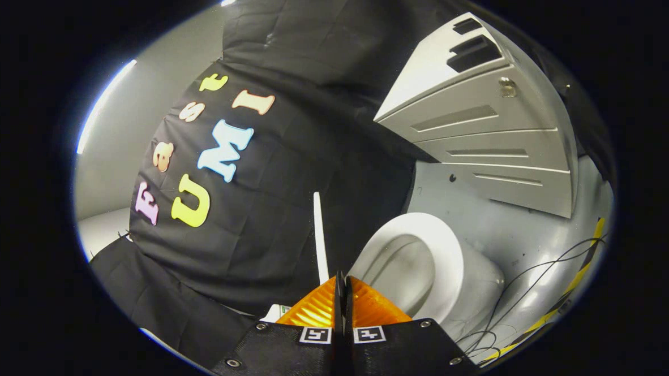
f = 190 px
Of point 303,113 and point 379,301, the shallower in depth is point 379,301.
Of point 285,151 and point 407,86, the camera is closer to point 407,86.
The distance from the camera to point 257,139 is 101.2 cm.
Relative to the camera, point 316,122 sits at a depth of 107.6 cm.
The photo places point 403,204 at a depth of 116.8 cm.
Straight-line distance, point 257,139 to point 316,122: 37.7 cm.
